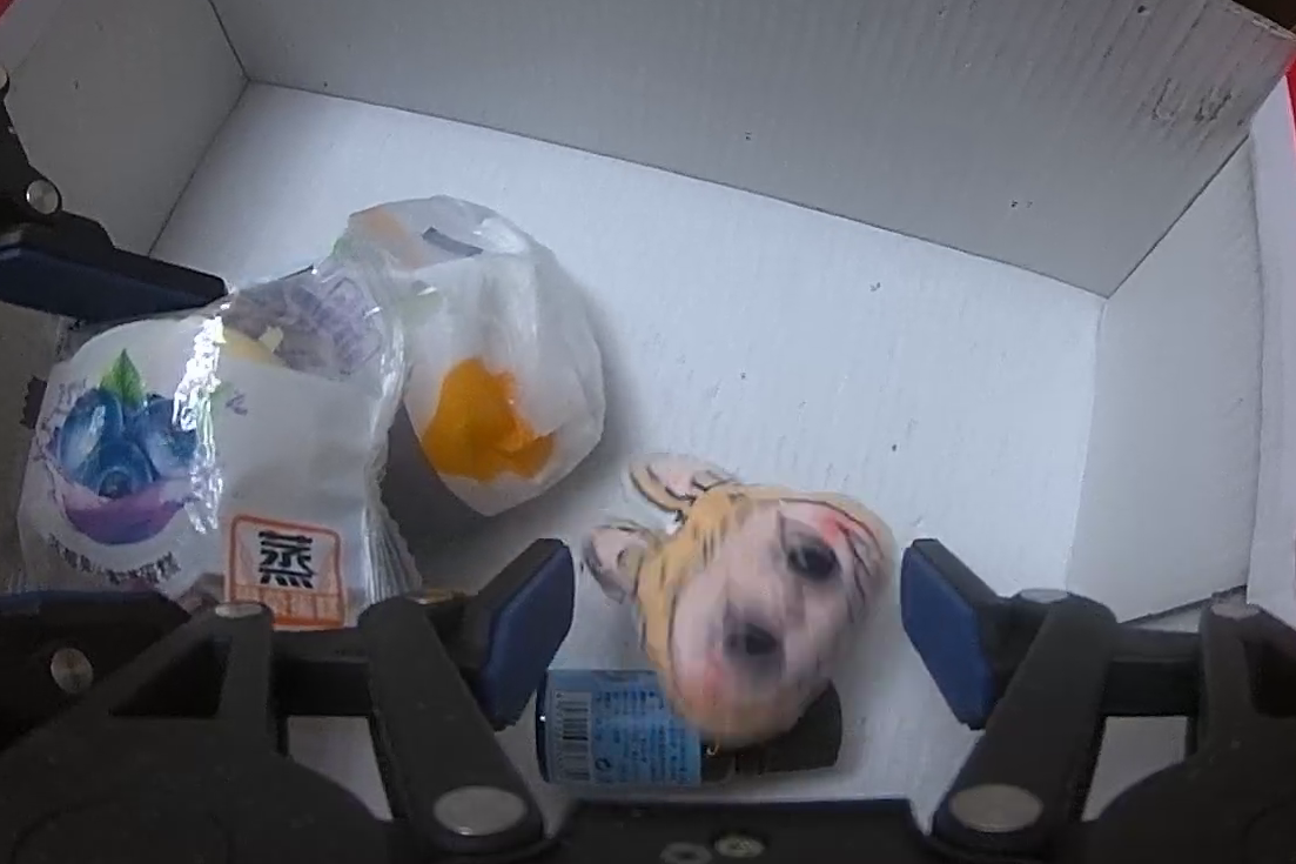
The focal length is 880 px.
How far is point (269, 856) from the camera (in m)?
0.04
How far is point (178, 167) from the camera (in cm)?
21.9
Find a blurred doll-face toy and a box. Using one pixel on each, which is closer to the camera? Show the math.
Blurred doll-face toy: at (747, 596), depth ≈ 13.8 cm
Box: at (712, 20), depth ≈ 18.6 cm
Depths: 13.8 < 18.6
Answer: blurred doll-face toy
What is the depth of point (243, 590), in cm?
11.6
